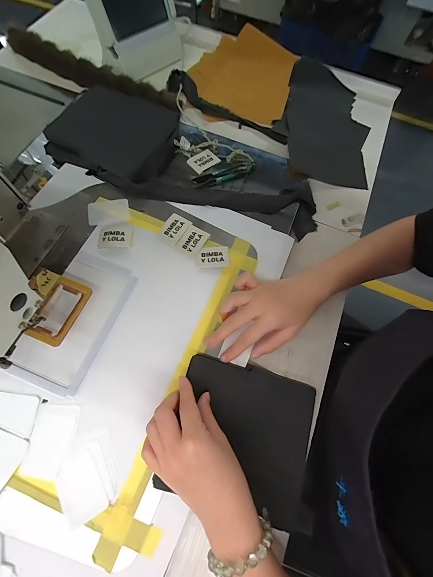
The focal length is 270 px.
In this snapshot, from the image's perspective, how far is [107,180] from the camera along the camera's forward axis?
42.8 centimetres

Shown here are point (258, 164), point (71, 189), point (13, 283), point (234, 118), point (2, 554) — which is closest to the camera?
point (13, 283)

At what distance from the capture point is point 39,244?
35.4 cm

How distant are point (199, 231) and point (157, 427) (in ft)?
0.867

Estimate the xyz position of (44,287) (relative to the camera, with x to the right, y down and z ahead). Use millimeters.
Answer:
(-218, -1, 342)

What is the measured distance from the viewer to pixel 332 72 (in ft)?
1.882

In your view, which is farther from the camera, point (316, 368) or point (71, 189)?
point (71, 189)

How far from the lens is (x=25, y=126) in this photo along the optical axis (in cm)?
48.3

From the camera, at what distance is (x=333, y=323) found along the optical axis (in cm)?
39.8

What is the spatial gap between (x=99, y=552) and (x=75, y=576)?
0.028 metres

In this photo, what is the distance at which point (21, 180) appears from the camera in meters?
0.475

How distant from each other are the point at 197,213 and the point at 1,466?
15.39 inches

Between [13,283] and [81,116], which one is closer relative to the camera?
[13,283]

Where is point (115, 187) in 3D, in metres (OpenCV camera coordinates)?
(-0.160, -0.159, 0.425)

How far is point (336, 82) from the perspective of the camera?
0.578 meters

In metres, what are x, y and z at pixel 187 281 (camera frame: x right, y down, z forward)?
(-0.042, -0.011, 0.382)

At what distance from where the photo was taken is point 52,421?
308 mm

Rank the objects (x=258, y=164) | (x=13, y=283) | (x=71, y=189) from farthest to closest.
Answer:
(x=258, y=164) → (x=71, y=189) → (x=13, y=283)

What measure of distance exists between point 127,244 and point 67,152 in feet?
0.608

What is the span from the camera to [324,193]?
1.583ft

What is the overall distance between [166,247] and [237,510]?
31.4cm

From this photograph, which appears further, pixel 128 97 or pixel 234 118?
pixel 234 118

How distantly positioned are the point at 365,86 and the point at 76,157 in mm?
631
